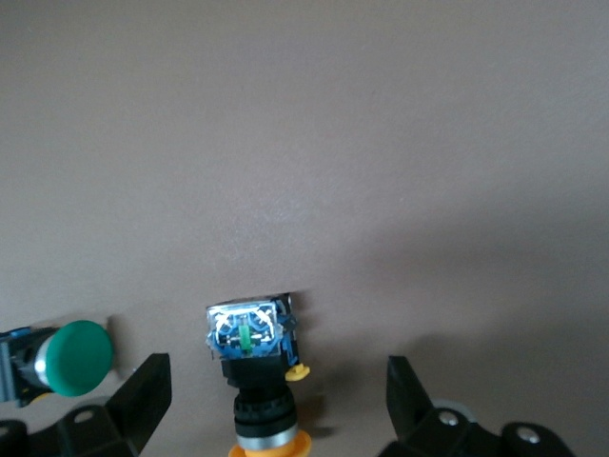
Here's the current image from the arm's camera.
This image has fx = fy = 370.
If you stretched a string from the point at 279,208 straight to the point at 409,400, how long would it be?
About 11.1 cm, straight-line.
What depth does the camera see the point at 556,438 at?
9.6 cm.
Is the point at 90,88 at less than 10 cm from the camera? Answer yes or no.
no
